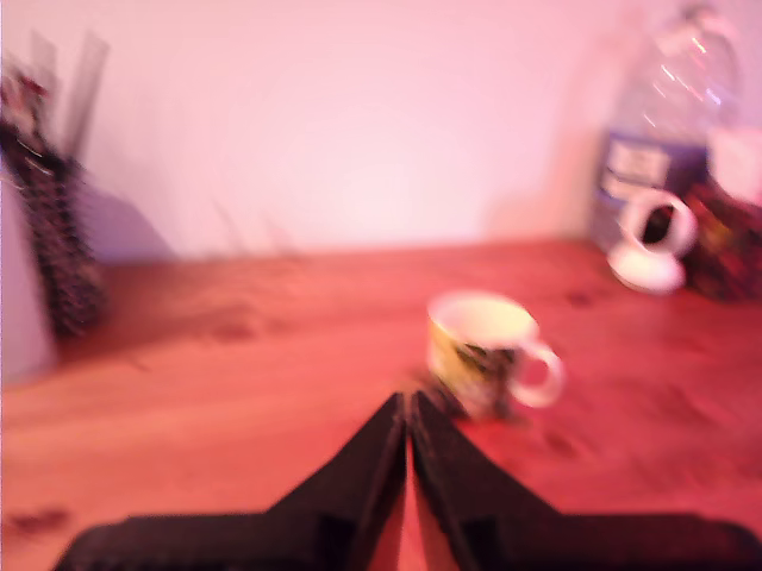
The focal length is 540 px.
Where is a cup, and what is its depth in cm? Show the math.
Position in the image: (464, 345)
Opposite edges: (428, 355), (555, 355)
Size in the image = 555 - 428 = 127 px
True size ≈ 10.0 cm
Depth = focal length * true size / size in the image = 540 * 10.0 / 127 = 42.5 cm
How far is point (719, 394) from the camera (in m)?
0.493
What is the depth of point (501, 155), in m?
0.790
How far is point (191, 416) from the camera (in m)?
0.433
